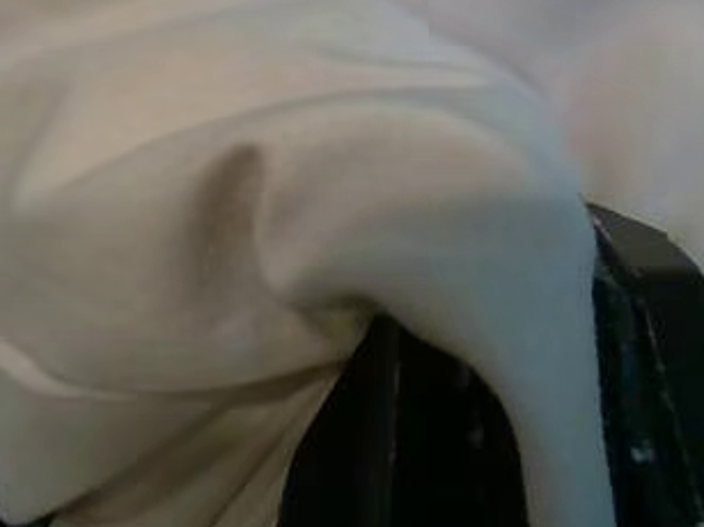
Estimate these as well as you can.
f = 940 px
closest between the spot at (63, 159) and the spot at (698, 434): the spot at (698, 434)
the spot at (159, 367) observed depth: 91 millimetres
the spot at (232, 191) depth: 77 millimetres
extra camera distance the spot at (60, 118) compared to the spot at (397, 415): 26 millimetres
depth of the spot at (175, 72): 87 millimetres
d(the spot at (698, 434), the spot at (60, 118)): 63 millimetres
